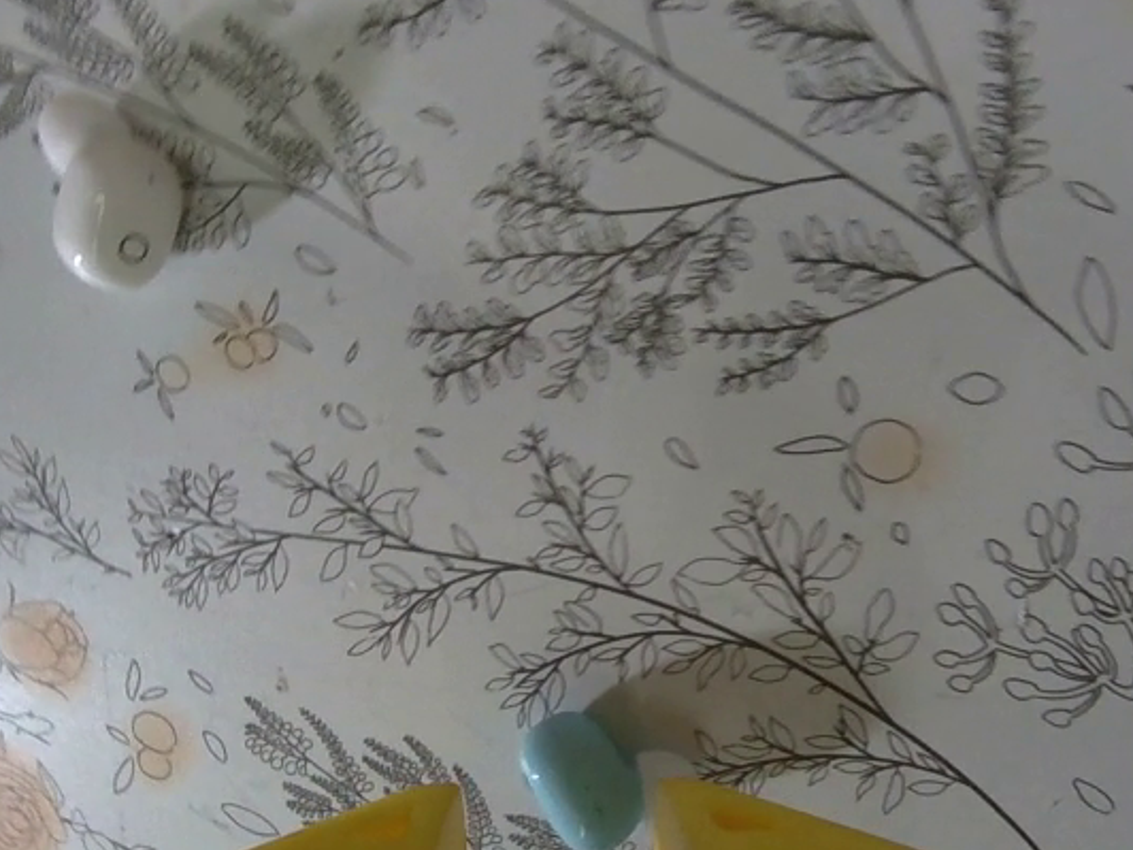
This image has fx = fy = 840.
If the frame were rotated by two half-turns, where would the white earbud located at (113, 197) sit relative to the light blue earbud located at (580, 780), right or left?
left

Once the picture is rotated 180 degrees, which would have the smaller top-origin y pixel value, the white earbud located at (113, 197) or the light blue earbud located at (580, 780)?
the light blue earbud

If this photo were flipped vertically, which side would the white earbud located at (113, 197) be on, left or right?
left

If someone viewed this photo upside down, would the white earbud located at (113, 197) look higher than the light blue earbud located at (580, 780) to them?
no

